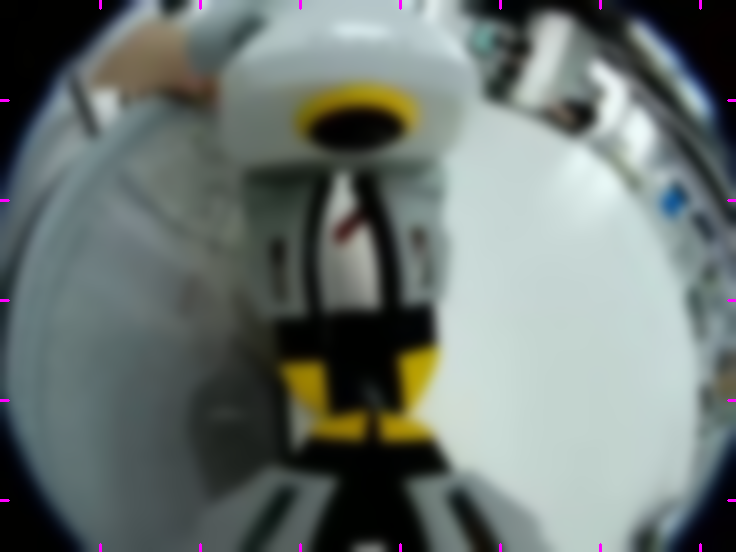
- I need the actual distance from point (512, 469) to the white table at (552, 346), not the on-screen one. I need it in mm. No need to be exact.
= 110
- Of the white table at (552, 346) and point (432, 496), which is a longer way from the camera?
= white table at (552, 346)
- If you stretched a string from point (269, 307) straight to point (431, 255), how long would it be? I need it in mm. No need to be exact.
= 76
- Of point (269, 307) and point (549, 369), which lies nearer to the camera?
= point (269, 307)
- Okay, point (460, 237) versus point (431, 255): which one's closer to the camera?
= point (431, 255)
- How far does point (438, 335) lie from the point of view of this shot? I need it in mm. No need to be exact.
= 165
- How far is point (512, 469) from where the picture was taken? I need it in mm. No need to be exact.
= 122
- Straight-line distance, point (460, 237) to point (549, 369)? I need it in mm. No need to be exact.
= 143
